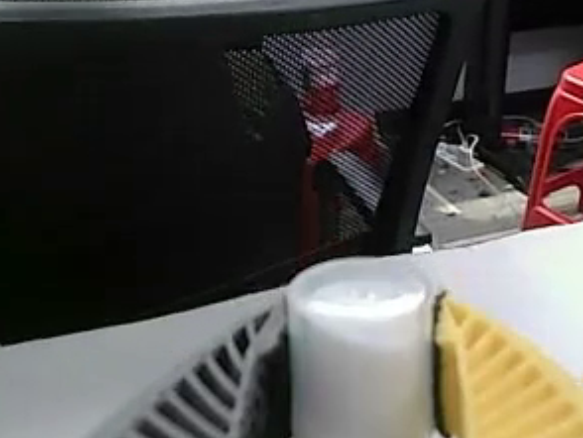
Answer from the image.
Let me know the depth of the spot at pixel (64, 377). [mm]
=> 509 mm
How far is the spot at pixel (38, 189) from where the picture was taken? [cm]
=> 61.8 cm
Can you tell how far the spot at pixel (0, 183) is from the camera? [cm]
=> 61.0 cm
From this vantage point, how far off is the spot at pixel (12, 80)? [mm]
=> 559 mm
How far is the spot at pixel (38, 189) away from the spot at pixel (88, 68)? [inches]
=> 4.0 in
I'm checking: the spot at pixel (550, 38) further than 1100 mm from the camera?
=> yes
